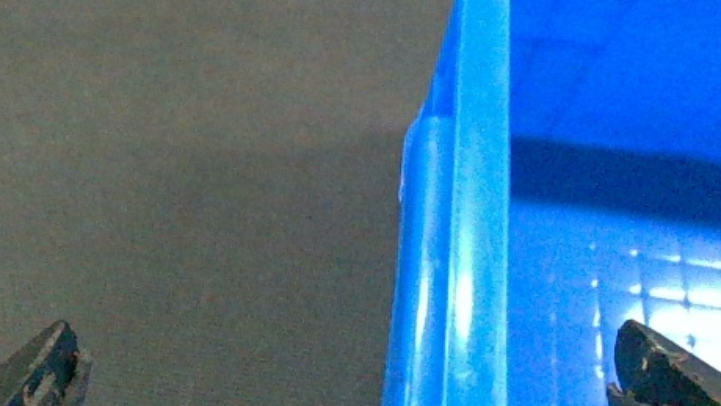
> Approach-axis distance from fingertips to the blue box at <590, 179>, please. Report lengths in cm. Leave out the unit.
22.7
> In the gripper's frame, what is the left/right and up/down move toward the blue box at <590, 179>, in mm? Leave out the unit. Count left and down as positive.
(-154, 92)
